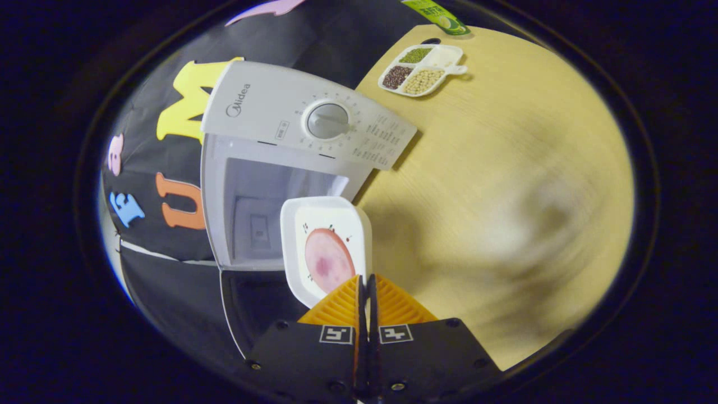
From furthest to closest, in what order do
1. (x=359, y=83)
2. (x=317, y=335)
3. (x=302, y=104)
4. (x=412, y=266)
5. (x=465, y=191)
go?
(x=359, y=83)
(x=412, y=266)
(x=465, y=191)
(x=302, y=104)
(x=317, y=335)

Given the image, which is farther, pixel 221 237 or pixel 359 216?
pixel 221 237

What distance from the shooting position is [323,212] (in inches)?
7.63

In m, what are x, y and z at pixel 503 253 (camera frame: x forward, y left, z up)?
(0.128, -0.141, -0.054)

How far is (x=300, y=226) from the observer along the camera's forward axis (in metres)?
0.231

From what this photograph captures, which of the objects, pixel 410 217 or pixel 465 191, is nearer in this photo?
pixel 465 191

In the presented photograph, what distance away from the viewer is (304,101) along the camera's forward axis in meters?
0.130

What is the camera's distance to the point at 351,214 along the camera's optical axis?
0.523ft

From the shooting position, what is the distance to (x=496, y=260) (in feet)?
0.437

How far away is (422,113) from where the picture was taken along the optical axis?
225 mm

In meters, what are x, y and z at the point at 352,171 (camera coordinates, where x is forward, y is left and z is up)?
(0.258, 0.012, 0.056)

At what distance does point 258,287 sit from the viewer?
0.333 m

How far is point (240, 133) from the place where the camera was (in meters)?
0.125

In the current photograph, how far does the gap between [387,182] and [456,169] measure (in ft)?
0.372

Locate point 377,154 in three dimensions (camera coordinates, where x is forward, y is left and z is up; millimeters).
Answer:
(213, -21, 71)

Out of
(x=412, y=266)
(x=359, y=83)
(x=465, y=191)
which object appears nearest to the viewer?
(x=465, y=191)

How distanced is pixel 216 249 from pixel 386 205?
1.156ft

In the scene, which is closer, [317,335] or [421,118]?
[317,335]

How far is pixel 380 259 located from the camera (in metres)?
0.268

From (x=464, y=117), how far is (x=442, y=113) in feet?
0.121

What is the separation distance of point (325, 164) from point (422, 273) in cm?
20.6

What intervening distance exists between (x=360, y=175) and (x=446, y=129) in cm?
14.7

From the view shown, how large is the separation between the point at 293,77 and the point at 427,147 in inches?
7.48
